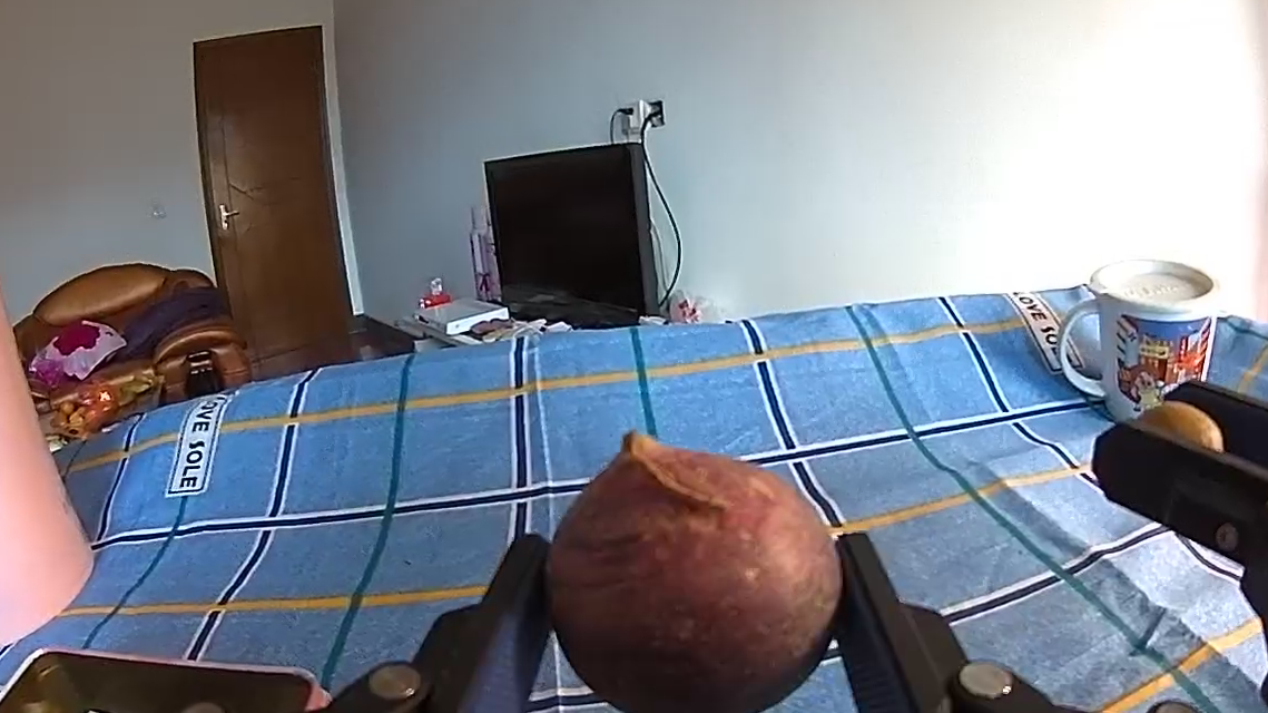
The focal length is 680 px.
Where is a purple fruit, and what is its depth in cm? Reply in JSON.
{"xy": [693, 602], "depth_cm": 8.8}
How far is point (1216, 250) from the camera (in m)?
0.872
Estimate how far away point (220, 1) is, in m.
2.953
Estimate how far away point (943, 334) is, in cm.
46.0
